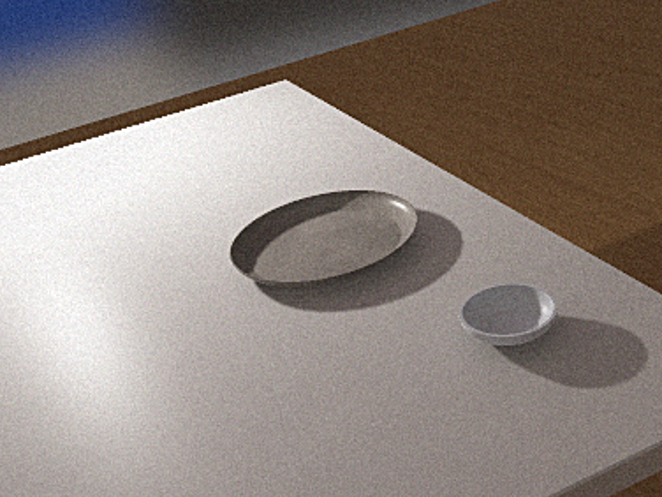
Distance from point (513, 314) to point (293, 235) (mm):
335
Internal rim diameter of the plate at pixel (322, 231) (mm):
220
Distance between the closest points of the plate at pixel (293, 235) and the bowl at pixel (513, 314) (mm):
130
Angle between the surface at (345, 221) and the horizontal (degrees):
0
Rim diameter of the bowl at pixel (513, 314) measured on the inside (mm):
80
